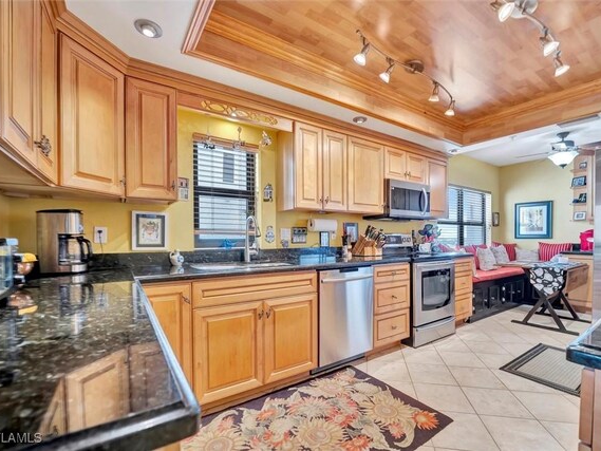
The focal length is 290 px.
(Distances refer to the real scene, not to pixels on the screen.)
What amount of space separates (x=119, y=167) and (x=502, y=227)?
6.53m

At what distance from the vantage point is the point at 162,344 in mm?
622

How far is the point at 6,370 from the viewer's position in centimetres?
52

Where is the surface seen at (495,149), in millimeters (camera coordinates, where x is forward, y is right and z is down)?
(4612, 3137, -1221)

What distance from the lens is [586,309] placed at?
13.5ft

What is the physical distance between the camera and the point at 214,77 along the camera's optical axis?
214 cm

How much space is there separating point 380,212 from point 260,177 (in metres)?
1.38

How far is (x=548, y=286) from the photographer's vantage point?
11.2 ft

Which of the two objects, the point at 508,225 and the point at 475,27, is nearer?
the point at 475,27

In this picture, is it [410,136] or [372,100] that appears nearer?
[372,100]

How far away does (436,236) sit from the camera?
4.21 meters

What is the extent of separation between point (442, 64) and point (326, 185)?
1.40 m

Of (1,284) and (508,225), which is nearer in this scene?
(1,284)

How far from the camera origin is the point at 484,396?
2028 mm

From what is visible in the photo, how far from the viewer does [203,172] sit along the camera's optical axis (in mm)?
2574

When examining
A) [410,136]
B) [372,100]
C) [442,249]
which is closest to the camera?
[372,100]

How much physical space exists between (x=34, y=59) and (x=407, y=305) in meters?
3.14

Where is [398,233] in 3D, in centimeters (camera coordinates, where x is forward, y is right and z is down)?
(382, 130, 11)

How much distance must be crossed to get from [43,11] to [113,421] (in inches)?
71.7

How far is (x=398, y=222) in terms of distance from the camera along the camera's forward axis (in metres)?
3.87

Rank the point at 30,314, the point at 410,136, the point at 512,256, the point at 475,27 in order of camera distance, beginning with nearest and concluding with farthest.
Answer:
the point at 30,314 → the point at 475,27 → the point at 410,136 → the point at 512,256

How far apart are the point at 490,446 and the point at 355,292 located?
1263mm

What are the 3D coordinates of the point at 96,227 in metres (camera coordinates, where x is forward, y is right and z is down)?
(2.07, -1.42, 0.01)
